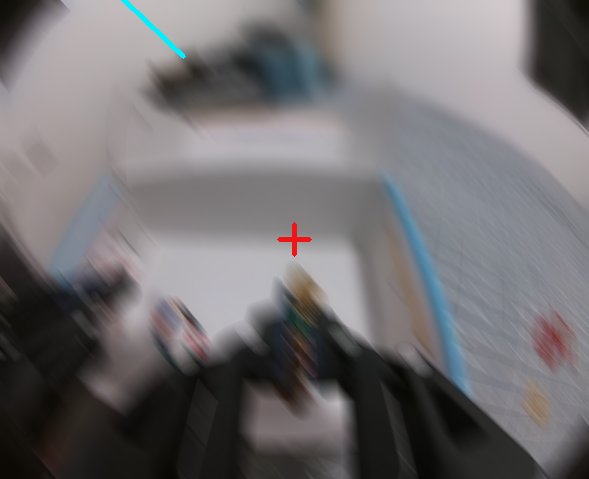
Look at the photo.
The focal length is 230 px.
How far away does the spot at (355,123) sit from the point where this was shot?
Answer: Maybe 369 mm.
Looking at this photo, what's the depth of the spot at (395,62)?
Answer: Around 784 mm.
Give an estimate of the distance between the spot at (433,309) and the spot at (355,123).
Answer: About 351 mm apart.
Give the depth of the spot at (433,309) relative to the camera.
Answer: The camera is 133 mm from the spot at (433,309).
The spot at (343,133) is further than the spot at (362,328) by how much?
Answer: My estimate is 193 mm.
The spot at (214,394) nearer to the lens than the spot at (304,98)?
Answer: yep
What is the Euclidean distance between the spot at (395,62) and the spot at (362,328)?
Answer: About 1180 mm.
